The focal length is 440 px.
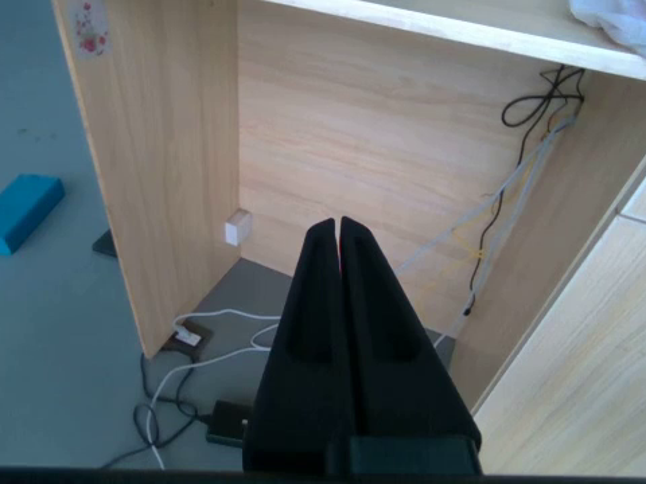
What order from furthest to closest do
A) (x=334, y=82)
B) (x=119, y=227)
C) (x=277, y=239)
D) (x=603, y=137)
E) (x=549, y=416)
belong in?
1. (x=277, y=239)
2. (x=334, y=82)
3. (x=119, y=227)
4. (x=549, y=416)
5. (x=603, y=137)

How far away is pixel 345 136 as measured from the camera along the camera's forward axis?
3.532ft

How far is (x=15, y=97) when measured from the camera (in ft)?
6.48

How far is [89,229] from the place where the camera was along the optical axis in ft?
4.78

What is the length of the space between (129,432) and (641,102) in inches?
45.10

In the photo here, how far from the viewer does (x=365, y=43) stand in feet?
3.08

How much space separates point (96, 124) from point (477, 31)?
0.61m

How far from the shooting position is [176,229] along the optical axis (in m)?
1.07

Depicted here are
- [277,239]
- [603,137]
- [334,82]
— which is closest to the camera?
[603,137]

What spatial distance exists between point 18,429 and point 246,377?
1.781ft

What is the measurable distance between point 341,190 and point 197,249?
0.42 meters

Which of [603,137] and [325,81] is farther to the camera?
[325,81]

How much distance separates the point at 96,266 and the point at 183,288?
0.37 metres

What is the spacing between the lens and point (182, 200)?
41.19 inches

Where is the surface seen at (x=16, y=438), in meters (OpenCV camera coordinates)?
(-0.707, 0.455, 0.993)

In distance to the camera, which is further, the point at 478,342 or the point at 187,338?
the point at 187,338

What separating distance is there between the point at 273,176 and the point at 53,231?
31.69 inches

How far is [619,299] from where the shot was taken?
53.0 centimetres

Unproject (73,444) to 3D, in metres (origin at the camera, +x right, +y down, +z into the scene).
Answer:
(-0.578, 0.470, 1.001)

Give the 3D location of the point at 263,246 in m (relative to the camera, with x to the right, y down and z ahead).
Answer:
(-0.188, 0.016, 1.402)

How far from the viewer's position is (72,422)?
103.2 cm

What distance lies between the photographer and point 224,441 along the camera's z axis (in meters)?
1.02

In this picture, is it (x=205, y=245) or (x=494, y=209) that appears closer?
(x=494, y=209)
